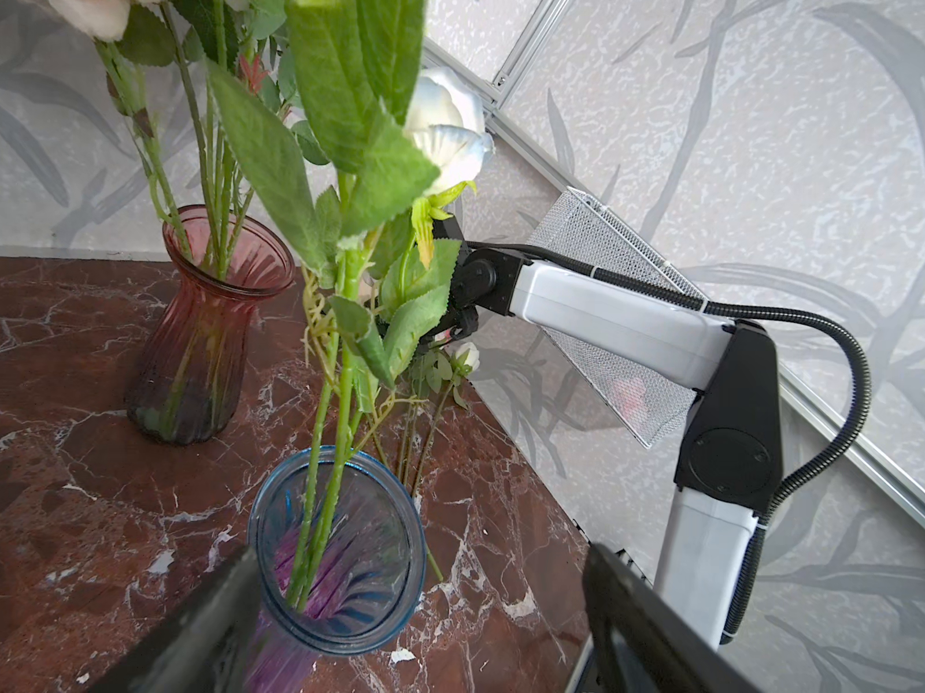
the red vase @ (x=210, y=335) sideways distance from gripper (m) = left 0.18
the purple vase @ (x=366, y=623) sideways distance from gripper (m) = left 0.03
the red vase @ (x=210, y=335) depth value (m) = 0.34
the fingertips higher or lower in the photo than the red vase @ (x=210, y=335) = lower
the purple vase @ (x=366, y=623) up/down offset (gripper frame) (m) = down 0.12
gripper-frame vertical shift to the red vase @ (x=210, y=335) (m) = down 0.06
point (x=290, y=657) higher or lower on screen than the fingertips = lower
